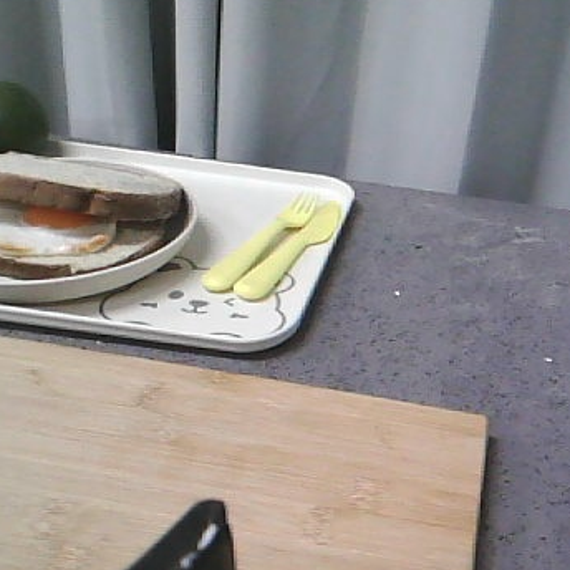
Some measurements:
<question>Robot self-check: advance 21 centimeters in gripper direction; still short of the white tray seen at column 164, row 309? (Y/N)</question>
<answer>Y</answer>
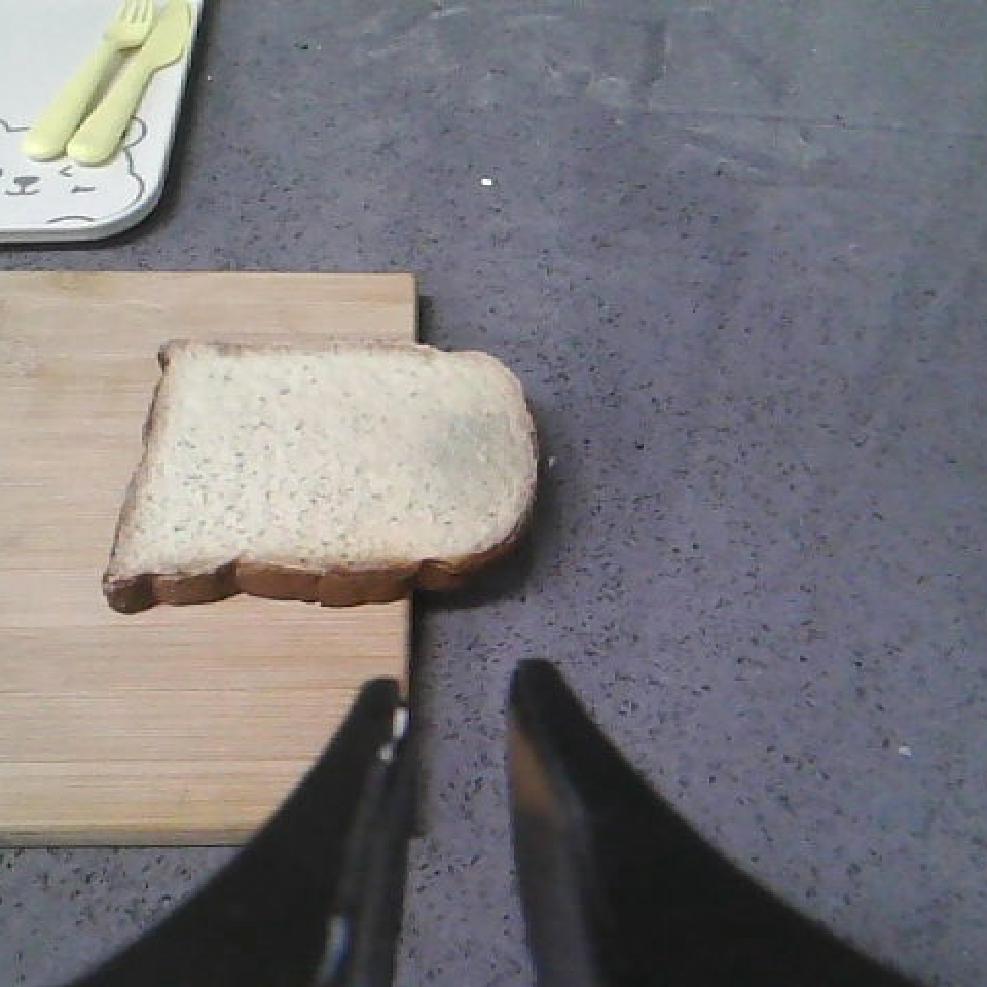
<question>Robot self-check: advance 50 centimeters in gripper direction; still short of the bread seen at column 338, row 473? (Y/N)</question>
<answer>N</answer>
